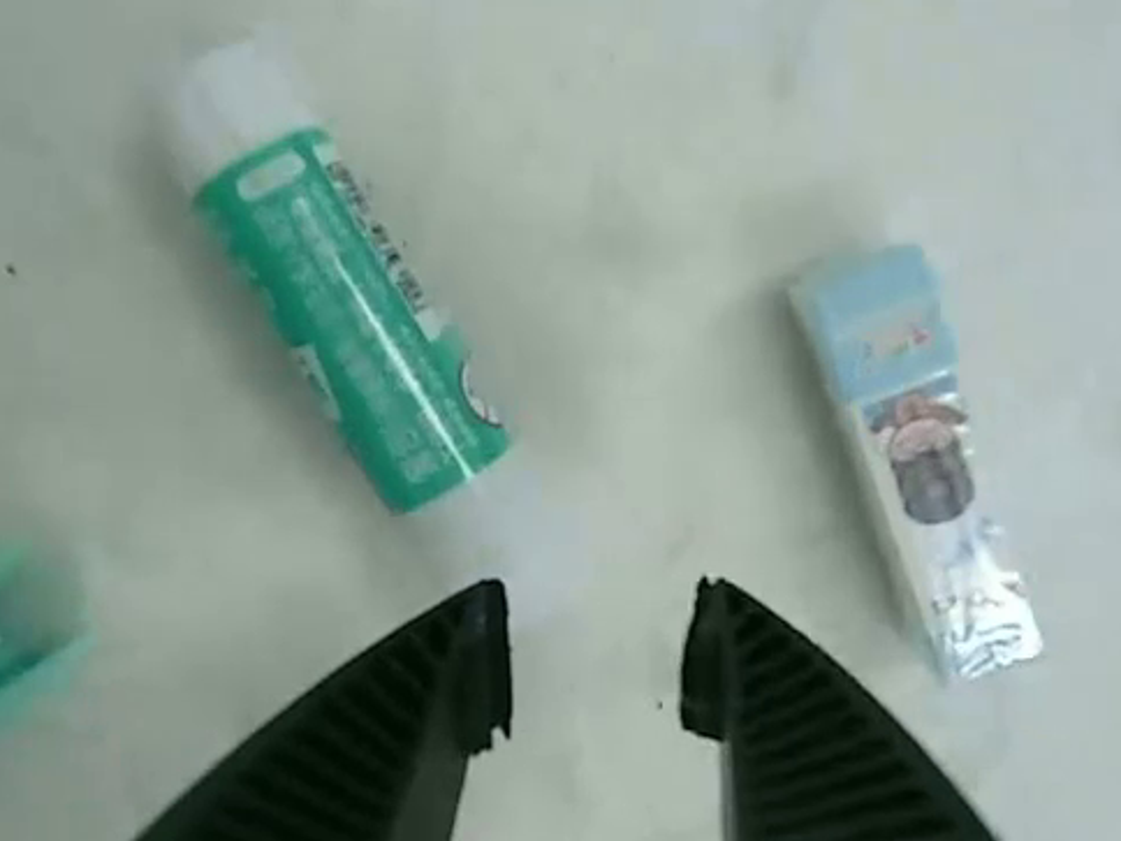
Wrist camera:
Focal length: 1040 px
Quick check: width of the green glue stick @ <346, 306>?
1.8 centimetres
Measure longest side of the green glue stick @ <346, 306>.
8.1 centimetres
